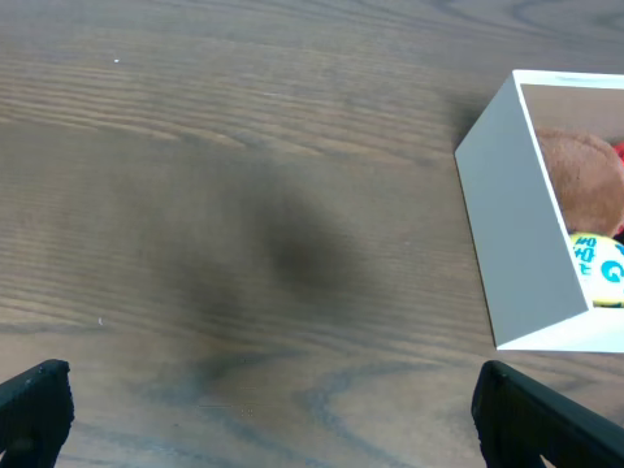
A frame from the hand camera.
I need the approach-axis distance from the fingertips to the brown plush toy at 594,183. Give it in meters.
That'd be 0.21 m.
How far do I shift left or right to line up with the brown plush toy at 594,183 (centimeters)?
23 cm to the right, roughly.
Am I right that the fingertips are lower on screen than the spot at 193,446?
No.
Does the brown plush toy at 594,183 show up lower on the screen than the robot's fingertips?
No.
